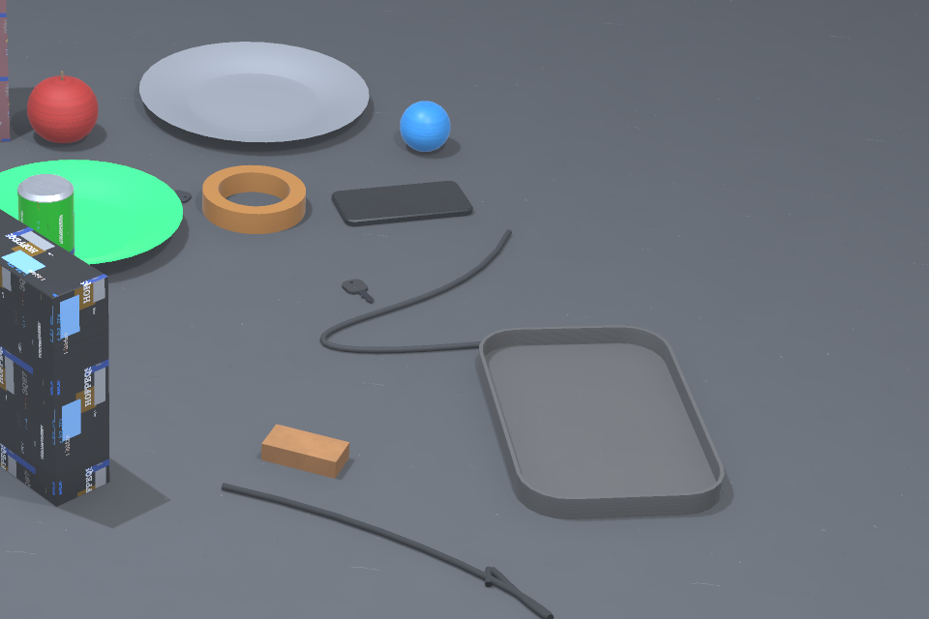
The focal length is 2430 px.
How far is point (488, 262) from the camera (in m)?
2.506
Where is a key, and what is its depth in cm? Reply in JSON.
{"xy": [357, 288], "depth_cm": 244.3}
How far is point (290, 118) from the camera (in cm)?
275.9
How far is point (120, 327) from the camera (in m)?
2.355
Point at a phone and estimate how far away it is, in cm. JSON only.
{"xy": [402, 203], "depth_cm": 259.4}
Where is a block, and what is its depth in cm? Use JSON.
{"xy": [305, 451], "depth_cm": 216.3}
